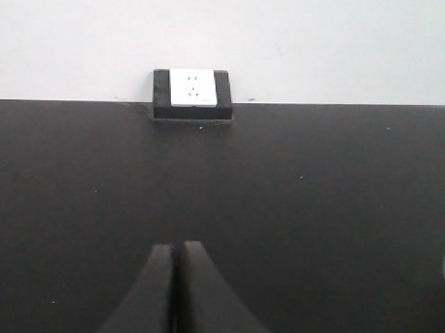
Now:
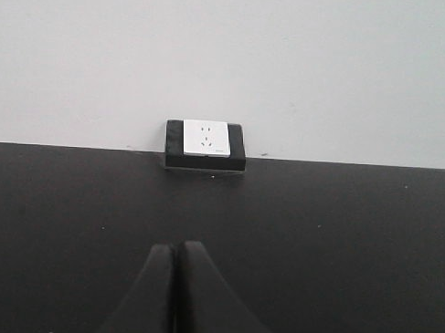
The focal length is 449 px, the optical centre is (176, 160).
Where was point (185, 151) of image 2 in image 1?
[173, 103]
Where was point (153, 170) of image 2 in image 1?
[142, 123]
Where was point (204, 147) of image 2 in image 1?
[191, 97]
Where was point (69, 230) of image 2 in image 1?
[63, 195]
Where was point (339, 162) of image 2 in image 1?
[325, 104]
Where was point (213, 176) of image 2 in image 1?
[201, 127]
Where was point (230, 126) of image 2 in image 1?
[217, 73]
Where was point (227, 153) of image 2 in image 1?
[214, 103]
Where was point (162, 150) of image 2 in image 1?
[149, 100]
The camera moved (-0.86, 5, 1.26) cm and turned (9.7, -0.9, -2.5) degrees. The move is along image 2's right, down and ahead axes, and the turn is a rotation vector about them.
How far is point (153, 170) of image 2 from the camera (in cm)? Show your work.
In image 1: (142, 123)
Lens distortion: small
With the camera's turn undone = (142, 123) rotated by (-9.7, 0.9, 2.5) degrees = (149, 198)
Disparity in y = 198 - 170 = 28 px
Pixels from centre = 198 - 160 = 38 px
Depth = (focal length * move down - pixels from centre * move ahead) / disparity = (449 * 5 - 38 * 1.26) / 28 = (2245 - 47.88) / 28 = 2197.12 / 28 = 78.5 cm
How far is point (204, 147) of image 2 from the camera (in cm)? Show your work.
In image 1: (191, 97)
Lens distortion: small
With the camera's turn undone = (191, 97) rotated by (-9.7, 0.9, 2.5) degrees = (199, 174)
Disparity in y = 174 - 147 = 27 px
Pixels from centre = 174 - 160 = 14 px
Depth = (focal length * move down - pixels from centre * move ahead) / disparity = (449 * 5 - 14 * 1.26) / 27 = (2245 - 17.64) / 27 = 2227.36 / 27 = 82.5 cm
